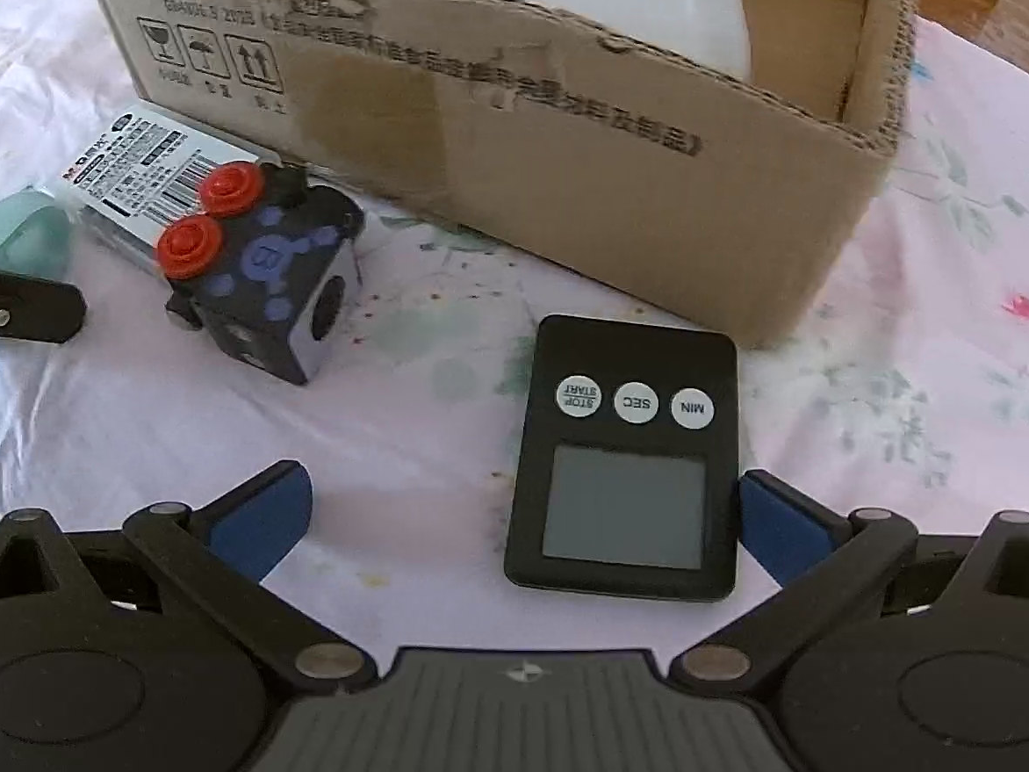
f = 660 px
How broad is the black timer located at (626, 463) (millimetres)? Just about 50 millimetres.
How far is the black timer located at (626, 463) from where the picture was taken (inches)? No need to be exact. That's 6 inches.
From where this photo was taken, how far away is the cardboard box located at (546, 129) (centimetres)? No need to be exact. Approximately 14 centimetres.
